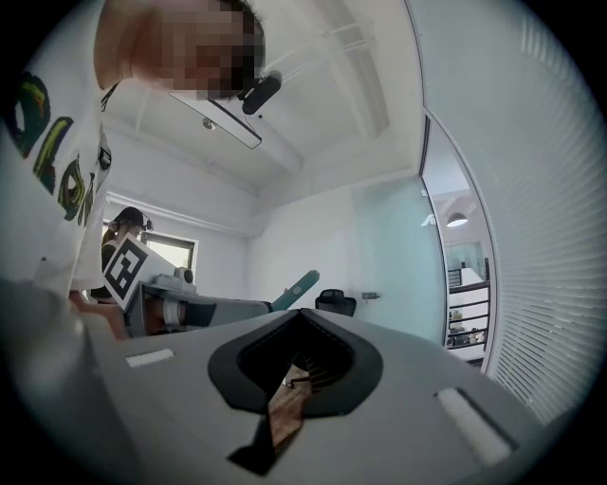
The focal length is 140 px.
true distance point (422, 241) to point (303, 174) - 221.3cm
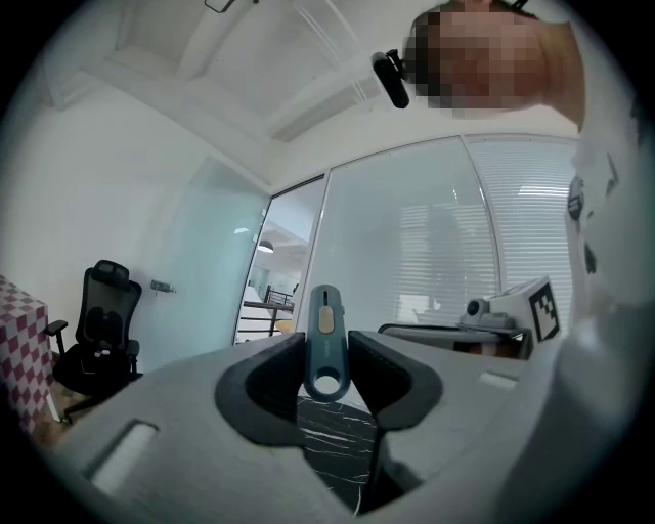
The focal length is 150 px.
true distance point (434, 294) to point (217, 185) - 206.0cm
